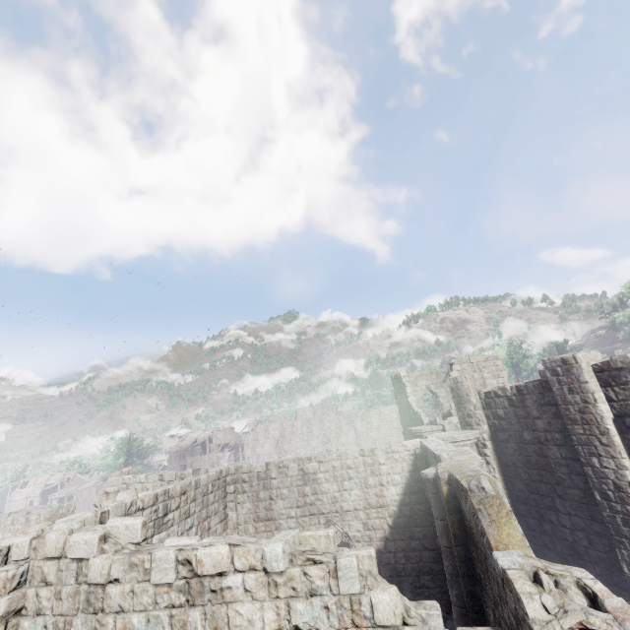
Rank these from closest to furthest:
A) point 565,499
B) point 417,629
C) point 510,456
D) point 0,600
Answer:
1. point 417,629
2. point 0,600
3. point 565,499
4. point 510,456

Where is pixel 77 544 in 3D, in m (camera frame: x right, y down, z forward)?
(-4.34, 4.19, 5.75)

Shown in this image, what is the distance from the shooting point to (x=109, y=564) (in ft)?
18.3

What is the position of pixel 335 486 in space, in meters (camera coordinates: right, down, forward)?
(0.89, 7.57, 13.88)

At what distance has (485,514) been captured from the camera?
6.93 meters

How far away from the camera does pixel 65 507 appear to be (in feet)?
88.5

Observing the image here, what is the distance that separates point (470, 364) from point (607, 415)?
40.4ft

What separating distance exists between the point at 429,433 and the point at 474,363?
607cm

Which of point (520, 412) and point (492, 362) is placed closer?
point (520, 412)

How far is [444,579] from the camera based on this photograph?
12.3m

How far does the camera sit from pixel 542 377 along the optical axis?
12.1 meters

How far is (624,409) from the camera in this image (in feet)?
32.5

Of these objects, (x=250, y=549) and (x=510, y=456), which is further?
(x=510, y=456)

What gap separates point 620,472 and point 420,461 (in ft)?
20.5

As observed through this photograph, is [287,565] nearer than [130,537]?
Yes

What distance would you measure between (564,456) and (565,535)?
2.93m

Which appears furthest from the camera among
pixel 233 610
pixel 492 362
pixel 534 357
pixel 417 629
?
pixel 534 357

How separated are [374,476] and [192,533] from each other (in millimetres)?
7451

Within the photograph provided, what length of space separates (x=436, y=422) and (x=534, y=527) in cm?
864

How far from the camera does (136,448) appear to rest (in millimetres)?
64875

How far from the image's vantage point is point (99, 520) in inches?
311

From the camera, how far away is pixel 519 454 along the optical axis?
1312 centimetres

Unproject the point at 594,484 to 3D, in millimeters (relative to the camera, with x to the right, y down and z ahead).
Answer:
(9178, 5584, 10359)
